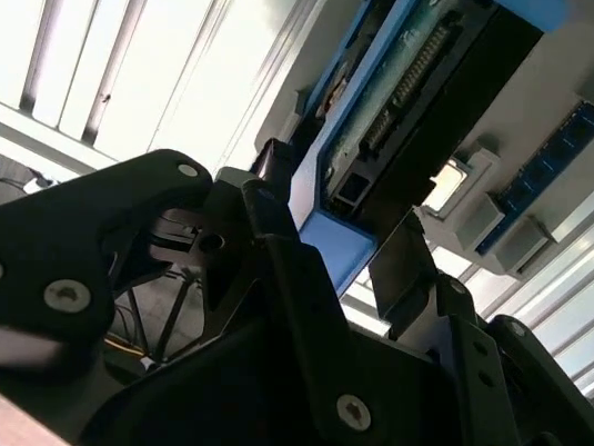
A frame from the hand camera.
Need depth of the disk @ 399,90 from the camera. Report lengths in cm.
about 11 centimeters
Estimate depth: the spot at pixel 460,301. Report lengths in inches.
about 5 inches
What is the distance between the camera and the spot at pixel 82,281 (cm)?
about 7 centimeters
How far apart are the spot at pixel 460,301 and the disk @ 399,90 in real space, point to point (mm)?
about 57 millimeters
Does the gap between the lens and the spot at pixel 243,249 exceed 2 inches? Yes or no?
yes
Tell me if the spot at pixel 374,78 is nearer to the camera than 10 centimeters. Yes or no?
no
